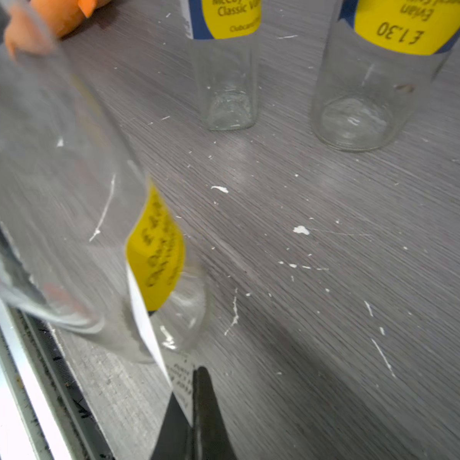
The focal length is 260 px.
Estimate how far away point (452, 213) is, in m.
0.18
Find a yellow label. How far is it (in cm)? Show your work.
Location: (230, 16)
Edges: (204, 19), (260, 19)
Apparent size = 260 - 204 = 56 px
Actual size ≈ 3.9 cm
Distance from the camera = focal length × actual size / apparent size = 260 × 3.9 / 56 = 18.1 cm
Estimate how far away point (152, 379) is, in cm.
17.1
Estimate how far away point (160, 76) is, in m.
0.31
